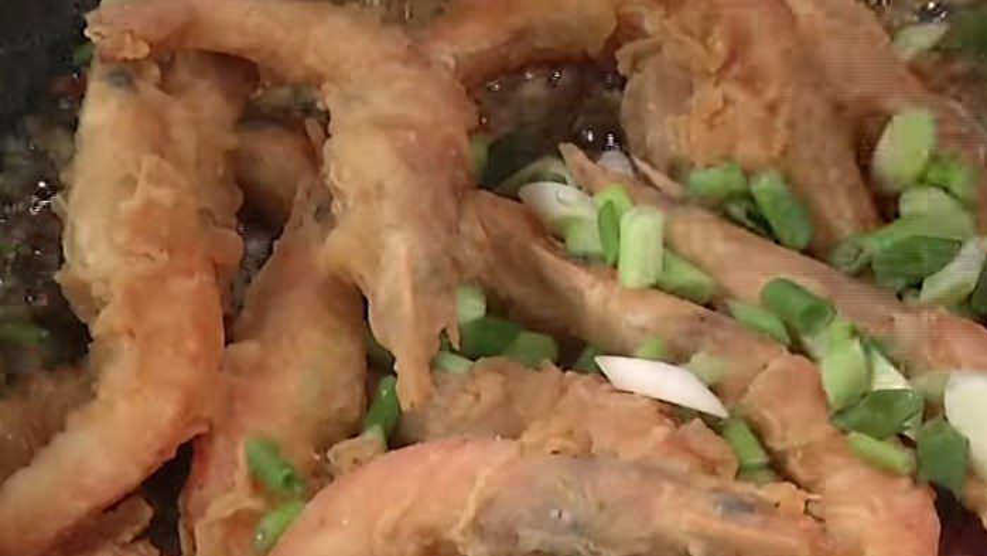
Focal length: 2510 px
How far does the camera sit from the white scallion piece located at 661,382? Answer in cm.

39.3 cm

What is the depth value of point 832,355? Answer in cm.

39.8 cm

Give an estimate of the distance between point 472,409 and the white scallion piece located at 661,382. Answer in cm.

3.0 cm

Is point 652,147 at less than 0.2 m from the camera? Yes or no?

No

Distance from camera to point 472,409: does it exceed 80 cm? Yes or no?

No

